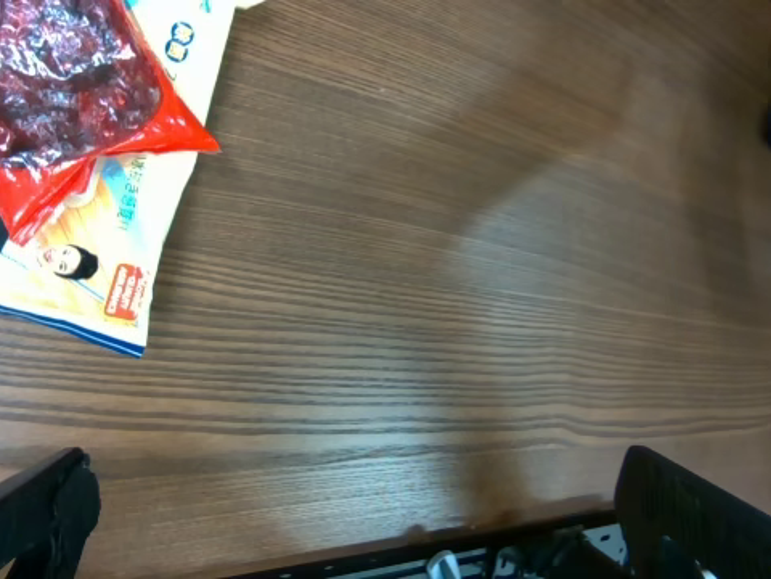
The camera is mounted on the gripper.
Input: how far to strafe and how far to raise or lower to aim at the red bag at column 40, row 74
Output: left 134 mm, then up 58 mm
Input: Give the along-axis distance from the fingertip plane to the red bag at column 40, row 74.
Output: 169 mm
